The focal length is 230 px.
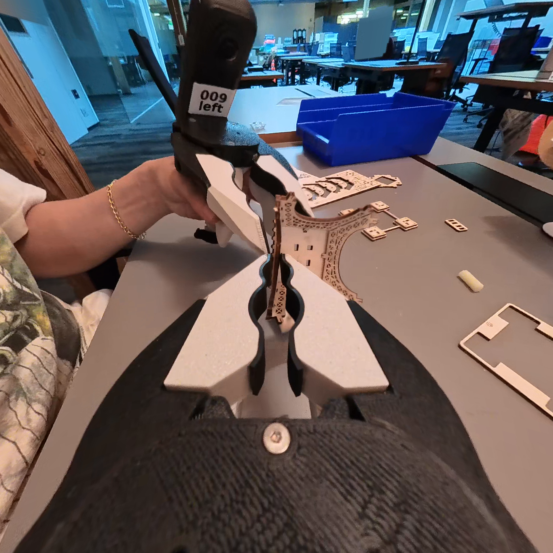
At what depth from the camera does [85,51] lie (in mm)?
3852

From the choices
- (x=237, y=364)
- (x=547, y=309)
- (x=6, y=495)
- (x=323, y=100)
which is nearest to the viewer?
(x=237, y=364)

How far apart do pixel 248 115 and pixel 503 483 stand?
3.491 feet

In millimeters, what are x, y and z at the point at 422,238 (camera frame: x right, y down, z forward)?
(204, -53, 324)

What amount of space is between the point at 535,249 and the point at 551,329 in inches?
5.78

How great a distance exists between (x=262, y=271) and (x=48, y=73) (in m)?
5.201

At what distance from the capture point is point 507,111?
1.859 m

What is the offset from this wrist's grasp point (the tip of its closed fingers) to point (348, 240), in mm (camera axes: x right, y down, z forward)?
(101, -36, 173)

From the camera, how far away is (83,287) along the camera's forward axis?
70.9 centimetres

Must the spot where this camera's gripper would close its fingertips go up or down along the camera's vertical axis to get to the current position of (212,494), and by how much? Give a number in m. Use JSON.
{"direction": "down", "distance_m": 0.054}

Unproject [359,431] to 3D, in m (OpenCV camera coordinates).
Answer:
(0.018, 0.034, 0.051)

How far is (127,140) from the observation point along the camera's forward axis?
342.5 centimetres

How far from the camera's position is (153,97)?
4.779 m

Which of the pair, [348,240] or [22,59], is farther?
[22,59]

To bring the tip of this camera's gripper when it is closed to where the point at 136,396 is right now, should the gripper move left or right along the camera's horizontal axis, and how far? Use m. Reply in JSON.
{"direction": "left", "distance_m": 0.037}

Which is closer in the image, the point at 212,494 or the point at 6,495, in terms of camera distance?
the point at 212,494

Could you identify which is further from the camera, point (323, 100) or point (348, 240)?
point (323, 100)

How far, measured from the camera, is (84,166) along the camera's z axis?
2716mm

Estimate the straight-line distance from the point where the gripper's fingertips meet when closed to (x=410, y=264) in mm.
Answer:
213

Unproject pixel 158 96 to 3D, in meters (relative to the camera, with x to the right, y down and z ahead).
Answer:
(-2.445, -3.738, 4.821)

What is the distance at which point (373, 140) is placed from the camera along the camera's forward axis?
50.3 centimetres

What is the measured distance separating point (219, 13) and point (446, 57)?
4268mm

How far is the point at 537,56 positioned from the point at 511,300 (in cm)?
492.7

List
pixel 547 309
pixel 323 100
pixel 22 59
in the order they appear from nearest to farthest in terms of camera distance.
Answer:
pixel 547 309 < pixel 323 100 < pixel 22 59

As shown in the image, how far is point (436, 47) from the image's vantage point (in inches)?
169.16

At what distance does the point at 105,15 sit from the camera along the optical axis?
12.887 feet
